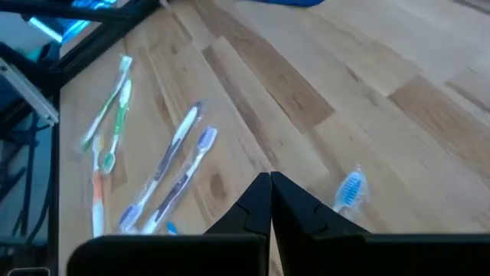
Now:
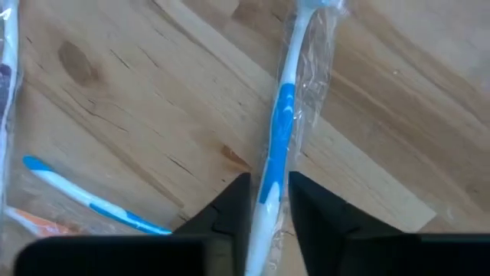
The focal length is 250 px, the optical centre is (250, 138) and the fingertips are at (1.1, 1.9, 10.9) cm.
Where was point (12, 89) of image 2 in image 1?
[184, 185]
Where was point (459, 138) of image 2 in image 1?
out of view
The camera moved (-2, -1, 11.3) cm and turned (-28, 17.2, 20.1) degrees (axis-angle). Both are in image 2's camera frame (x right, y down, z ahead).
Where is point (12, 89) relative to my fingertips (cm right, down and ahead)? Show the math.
Same point in image 1: (184, 185)
Lens distortion: small
Corrected for the turn = (184, 185) rotated by (28, -17.2, -20.1) degrees = (95, 98)
Disparity in x = 95 - 12 = 83 px
Pixels from centre = 95 - 250 = -155 px
Depth = (focal length · move right - pixels from centre · move ahead) / disparity = (250 · (-2) - (-155) · 11.3) / 83 = (-500 - (-1751.5)) / 83 = 1251.5 / 83 = 15.1 cm
Right of the camera ≈ -14.6 cm
Down from the camera ≈ -3.0 cm
Offset = (right, down, depth) - fingertips = (-14.6, -3.0, 15.1) - (1.1, 1.9, 10.9) = (-15.7, -4.9, 4.2) cm
Is that point where the fingertips would close? no
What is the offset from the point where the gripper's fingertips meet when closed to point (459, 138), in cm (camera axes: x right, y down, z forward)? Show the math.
Same point in image 1: out of view, so can't triangulate
Depth by eye ≈ 11.5 cm
Right of the camera ≈ 9.8 cm
Down from the camera ≈ 0.0 cm
Offset = (right, down, depth) - fingertips = (9.8, 0.0, 11.5) - (1.1, 1.9, 10.9) = (8.7, -1.9, 0.6) cm
Is that point where the fingertips would close? no
